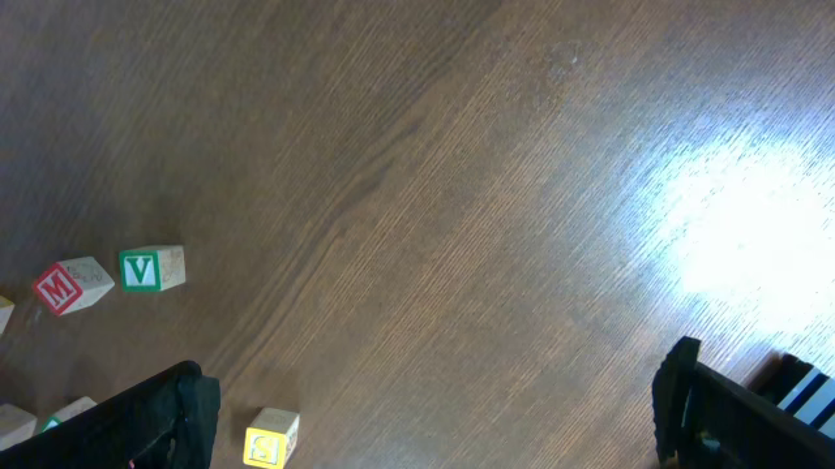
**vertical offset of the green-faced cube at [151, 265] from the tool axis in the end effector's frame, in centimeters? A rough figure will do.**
It's 8 cm down.

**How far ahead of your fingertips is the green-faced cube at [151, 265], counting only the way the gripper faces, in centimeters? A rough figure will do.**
It's 19 cm.

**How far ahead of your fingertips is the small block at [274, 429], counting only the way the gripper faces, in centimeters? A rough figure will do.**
It's 15 cm.

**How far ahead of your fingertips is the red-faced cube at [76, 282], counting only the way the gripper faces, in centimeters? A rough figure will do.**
It's 19 cm.

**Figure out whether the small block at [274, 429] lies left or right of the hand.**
It's left for the small block at [274, 429].

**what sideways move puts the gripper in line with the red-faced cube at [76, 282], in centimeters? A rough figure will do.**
From here, 25 cm left.

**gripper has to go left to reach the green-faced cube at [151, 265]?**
Yes.

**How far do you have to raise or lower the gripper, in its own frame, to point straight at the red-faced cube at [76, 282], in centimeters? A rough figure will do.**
It's 9 cm down.

